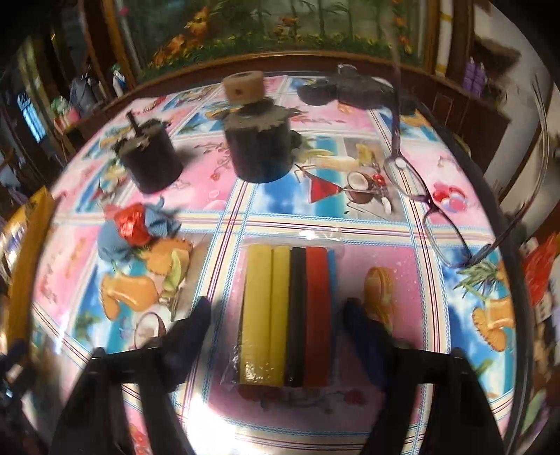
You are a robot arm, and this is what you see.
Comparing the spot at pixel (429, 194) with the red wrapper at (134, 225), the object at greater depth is the spot at pixel (429, 194).
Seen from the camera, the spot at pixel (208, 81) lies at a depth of 46 cm.
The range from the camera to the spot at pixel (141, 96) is 98 cm.
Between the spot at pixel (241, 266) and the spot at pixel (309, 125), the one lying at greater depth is the spot at pixel (309, 125).
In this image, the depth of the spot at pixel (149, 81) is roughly 92 cm.
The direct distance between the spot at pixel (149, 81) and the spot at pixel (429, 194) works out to 159 cm.
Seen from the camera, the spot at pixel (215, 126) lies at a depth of 27 cm.
